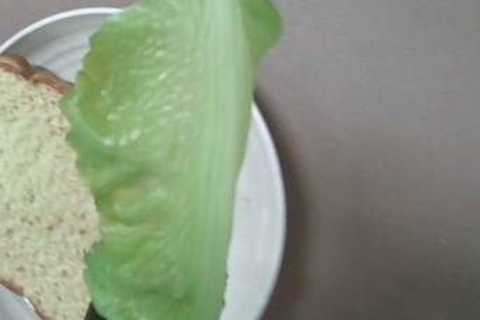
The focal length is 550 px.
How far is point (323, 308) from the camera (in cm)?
25.7
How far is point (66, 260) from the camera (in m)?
0.28
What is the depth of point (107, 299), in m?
0.13
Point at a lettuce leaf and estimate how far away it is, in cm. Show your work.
Pixel: (166, 177)
Opposite edges: (73, 149), (238, 175)
Apparent span = √((238 − 73)² + (175 − 149)²) = 167 px
True span ≈ 4.0 cm
Depth = focal length × true span / apparent span = 550 × 4.0 / 167 = 13.2 cm
